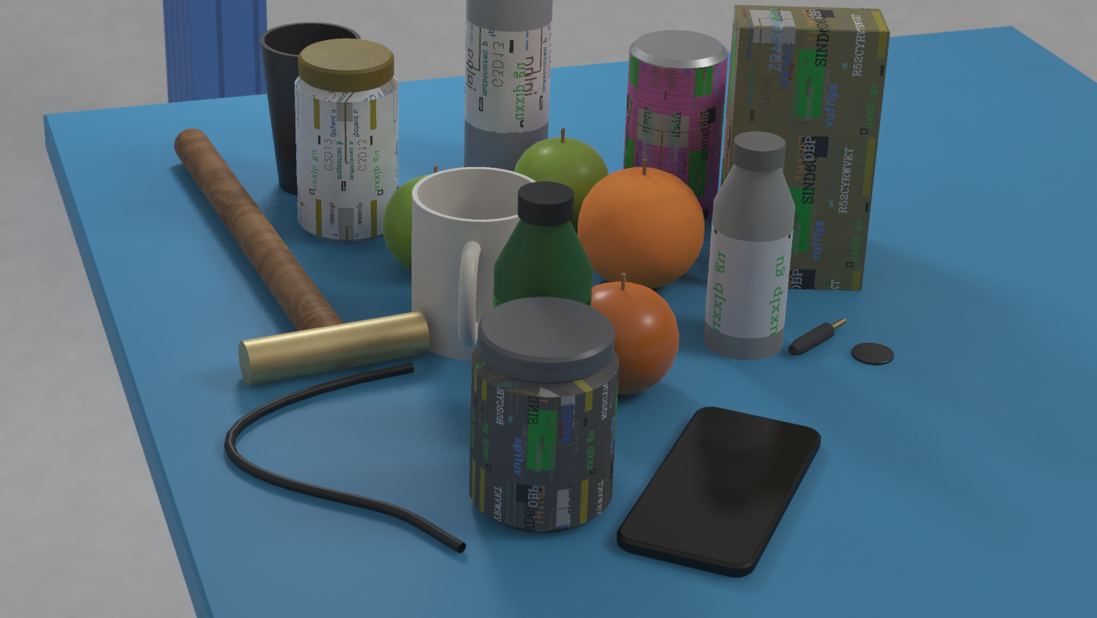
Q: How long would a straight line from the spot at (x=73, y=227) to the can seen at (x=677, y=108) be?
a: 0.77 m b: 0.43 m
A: b
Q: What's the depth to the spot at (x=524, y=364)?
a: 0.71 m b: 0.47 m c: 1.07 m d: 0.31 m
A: c
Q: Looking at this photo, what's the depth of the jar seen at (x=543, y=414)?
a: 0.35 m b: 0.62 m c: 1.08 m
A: c
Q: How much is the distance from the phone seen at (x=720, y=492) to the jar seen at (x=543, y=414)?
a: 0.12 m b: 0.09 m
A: a
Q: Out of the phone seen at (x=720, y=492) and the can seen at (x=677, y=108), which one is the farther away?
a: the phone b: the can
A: b
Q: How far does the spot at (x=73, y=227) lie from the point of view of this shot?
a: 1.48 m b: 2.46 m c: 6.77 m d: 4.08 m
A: a
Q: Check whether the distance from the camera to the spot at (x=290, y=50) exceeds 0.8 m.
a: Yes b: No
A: a
